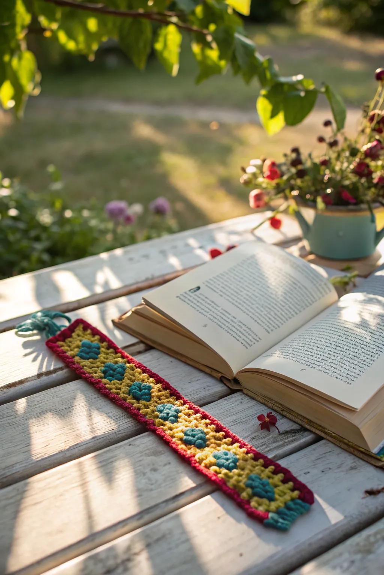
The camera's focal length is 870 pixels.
Estimate the distance from the camera to the book page seen at (245, 300). That's 0.647 meters.
Determine whether pixel (151, 268) is positioned at a distance of less than 0.5 meters from the camera. No
In this picture, how far from the camera is the crochet bookmark? It's about 0.557 meters away.
How far away from the viewer does the teal crochet tassel sit? About 0.670 meters.
Looking at this photo, is pixel (344, 461) or pixel (99, 341) farther from where the picture was taken? Pixel (99, 341) is farther.
Please tell me the depth of pixel (145, 461) as seen from the camera. Around 0.533 meters.
Say how far pixel (99, 341) is from the teal crochet tassel seen at (43, 323). That's roughly 0.053 meters.
